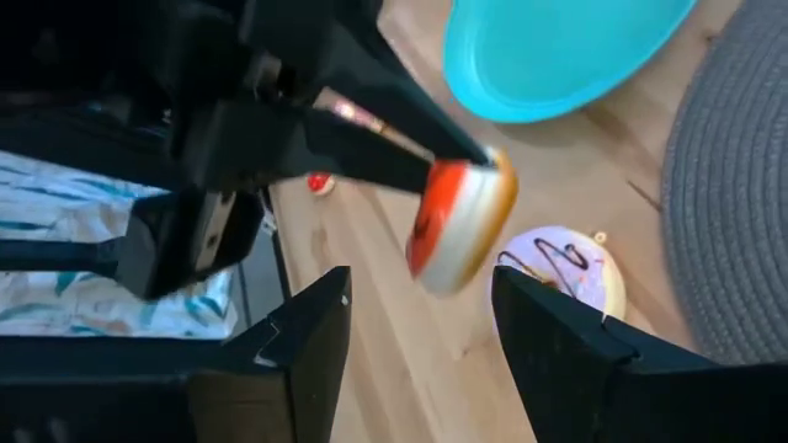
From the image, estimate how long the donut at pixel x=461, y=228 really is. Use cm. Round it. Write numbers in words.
four centimetres
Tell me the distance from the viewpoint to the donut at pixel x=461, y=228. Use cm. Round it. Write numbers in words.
eleven centimetres
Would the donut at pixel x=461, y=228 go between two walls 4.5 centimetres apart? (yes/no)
yes
